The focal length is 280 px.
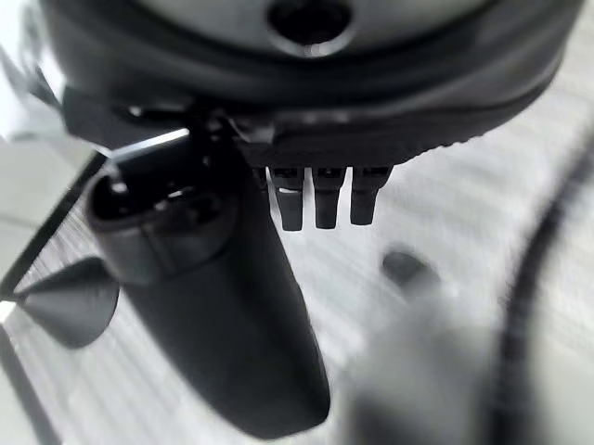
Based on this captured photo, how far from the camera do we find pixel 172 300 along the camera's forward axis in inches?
2.56

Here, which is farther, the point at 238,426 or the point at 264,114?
the point at 238,426

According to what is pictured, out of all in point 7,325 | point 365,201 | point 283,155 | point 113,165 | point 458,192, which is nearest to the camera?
point 113,165

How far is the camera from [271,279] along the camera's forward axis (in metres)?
0.074

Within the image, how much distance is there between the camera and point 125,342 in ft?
2.543

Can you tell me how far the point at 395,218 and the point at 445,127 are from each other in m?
0.571

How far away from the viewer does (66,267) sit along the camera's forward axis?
0.879 meters

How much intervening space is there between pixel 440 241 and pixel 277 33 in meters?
0.600

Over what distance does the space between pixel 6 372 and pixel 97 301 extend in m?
0.394

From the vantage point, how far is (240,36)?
51mm

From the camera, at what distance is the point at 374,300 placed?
573 mm

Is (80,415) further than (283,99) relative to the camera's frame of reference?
Yes

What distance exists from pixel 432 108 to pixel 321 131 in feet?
0.083

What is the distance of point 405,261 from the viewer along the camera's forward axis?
0.578 metres

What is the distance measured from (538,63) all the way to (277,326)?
0.087 metres

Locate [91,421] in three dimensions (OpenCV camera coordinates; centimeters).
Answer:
(-54.2, 50.2, 73.5)

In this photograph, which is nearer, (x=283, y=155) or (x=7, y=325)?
(x=283, y=155)

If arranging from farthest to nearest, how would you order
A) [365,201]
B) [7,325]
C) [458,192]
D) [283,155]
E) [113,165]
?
[7,325] > [458,192] > [365,201] > [283,155] > [113,165]

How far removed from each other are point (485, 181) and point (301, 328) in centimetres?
64.7

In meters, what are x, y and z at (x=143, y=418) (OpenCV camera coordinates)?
(-0.383, 0.467, 0.700)

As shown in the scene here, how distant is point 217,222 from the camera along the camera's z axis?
0.201 ft

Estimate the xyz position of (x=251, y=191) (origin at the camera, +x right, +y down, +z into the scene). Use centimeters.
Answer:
(-1.1, -1.0, 7.0)

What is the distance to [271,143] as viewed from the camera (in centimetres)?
7.4
